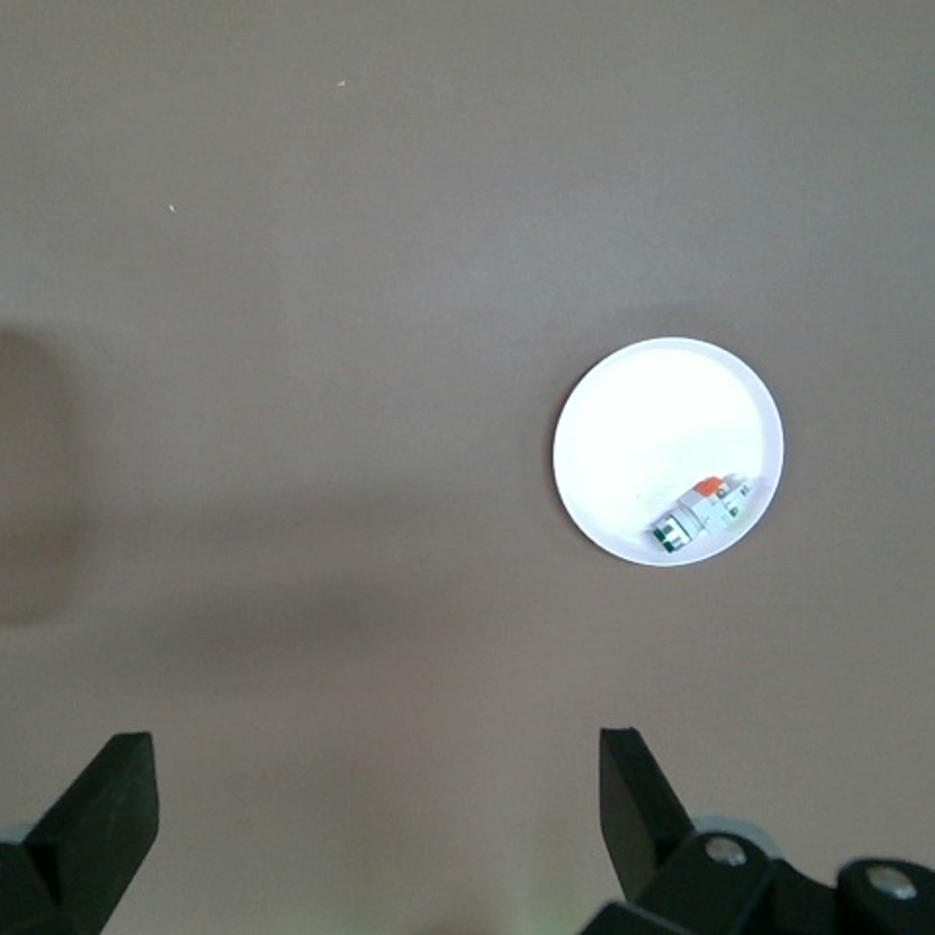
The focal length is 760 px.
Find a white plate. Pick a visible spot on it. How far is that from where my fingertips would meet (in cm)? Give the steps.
Where the fingertips would meet: pixel (377, 745), depth ≈ 16.4 cm
White plate: pixel (671, 413), depth ≈ 61.4 cm
Ahead = object depth − fingertip depth = 61.4 − 16.4 = 45.0 cm
Right of the fingertips ≈ 20.9 cm
Down from the fingertips ≈ -10.6 cm
Straight-line distance = √(ahead² + right² + down²) = √(45.0² + 20.9² + (-10.6)²) = 50.7 cm
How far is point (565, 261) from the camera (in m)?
0.607
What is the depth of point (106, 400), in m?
0.626
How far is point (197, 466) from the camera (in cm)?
63.2
